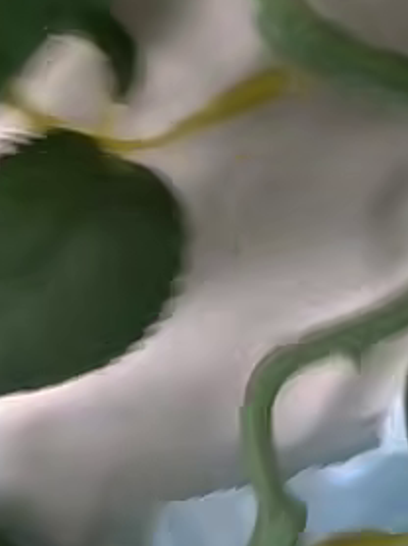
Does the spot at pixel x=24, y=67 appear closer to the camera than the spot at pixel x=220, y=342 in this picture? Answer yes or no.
yes
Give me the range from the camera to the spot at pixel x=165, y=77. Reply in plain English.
In camera coordinates, the spot at pixel x=165, y=77 has a depth of 103 mm.
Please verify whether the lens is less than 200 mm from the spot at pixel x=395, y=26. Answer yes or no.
yes
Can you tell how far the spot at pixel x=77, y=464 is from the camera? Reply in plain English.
The distance between the lens and the spot at pixel x=77, y=464 is 169 mm.
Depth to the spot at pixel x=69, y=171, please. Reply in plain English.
The picture puts the spot at pixel x=69, y=171 at a depth of 89 mm.
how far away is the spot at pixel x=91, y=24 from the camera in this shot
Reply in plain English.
Measured from the camera, the spot at pixel x=91, y=24 is 98 mm away.
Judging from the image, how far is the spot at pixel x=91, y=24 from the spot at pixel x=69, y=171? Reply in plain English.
The distance of the spot at pixel x=91, y=24 from the spot at pixel x=69, y=171 is about 22 mm.
